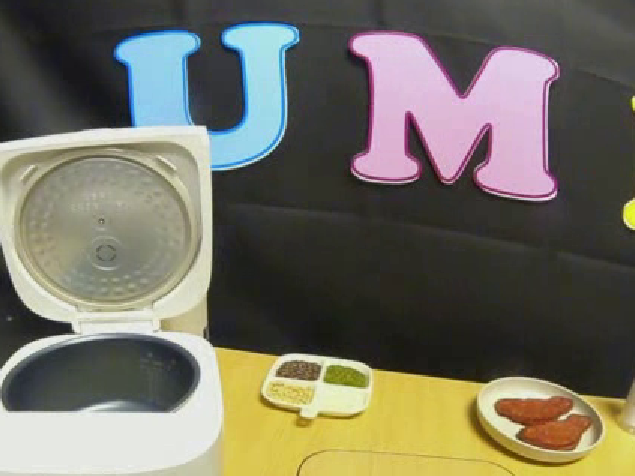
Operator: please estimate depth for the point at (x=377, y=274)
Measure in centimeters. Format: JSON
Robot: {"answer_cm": 80.2}
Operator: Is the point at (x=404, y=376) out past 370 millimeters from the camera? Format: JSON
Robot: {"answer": true}
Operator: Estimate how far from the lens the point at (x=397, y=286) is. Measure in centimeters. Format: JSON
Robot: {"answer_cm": 79.7}
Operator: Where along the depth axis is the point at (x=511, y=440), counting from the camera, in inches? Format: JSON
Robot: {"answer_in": 21.6}
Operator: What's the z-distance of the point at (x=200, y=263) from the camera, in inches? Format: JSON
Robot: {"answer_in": 20.0}
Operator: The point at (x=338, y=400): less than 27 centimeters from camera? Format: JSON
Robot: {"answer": false}
